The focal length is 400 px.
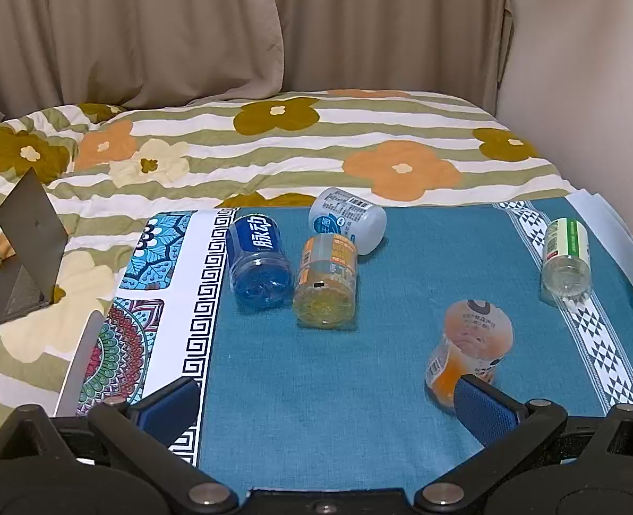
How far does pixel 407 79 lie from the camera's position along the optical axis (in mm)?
1458

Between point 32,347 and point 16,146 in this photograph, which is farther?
point 16,146

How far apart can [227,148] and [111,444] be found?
42.20 inches

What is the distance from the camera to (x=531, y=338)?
1.209ft

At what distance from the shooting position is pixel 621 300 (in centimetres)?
39.8

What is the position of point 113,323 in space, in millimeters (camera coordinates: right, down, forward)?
(-219, 68, 384)

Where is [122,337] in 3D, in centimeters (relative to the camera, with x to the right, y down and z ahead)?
(-20.6, 8.1, 37.7)

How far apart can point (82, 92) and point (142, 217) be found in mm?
918

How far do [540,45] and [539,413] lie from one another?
4.754 feet

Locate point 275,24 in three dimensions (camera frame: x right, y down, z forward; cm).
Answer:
(-14.1, -78.5, 115.9)

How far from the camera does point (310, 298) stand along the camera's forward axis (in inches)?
14.24

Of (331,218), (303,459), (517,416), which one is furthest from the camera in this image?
(331,218)

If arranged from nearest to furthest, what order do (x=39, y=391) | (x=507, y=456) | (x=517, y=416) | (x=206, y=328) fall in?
(x=507, y=456), (x=517, y=416), (x=206, y=328), (x=39, y=391)

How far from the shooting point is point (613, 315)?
0.38 metres

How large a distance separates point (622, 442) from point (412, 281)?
36.3 cm

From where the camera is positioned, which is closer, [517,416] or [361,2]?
[517,416]

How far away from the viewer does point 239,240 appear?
1.320ft

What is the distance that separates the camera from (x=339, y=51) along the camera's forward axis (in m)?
1.38

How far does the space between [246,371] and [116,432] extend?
285 mm

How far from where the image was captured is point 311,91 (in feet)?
4.80

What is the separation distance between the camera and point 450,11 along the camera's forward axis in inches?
50.13

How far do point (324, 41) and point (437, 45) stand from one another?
17.69 inches

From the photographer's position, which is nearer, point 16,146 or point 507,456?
point 507,456
